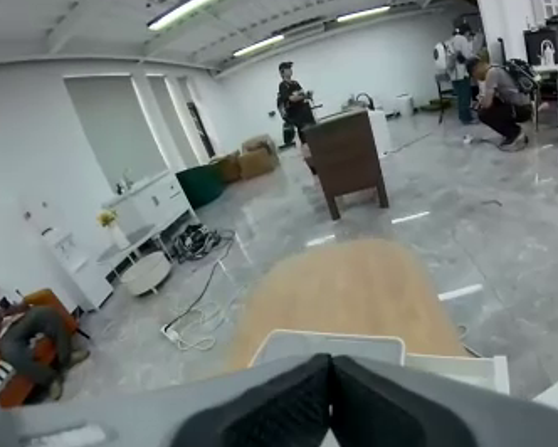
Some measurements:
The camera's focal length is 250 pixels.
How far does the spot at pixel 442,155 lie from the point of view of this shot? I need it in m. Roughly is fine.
2.39 m
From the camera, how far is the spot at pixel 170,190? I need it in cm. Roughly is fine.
351 cm
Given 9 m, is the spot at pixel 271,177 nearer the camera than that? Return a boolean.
True
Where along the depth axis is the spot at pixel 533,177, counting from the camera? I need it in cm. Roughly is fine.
135 cm
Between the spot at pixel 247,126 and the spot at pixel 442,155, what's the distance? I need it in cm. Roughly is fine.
492 cm
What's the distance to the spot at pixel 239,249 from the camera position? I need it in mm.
2257 mm
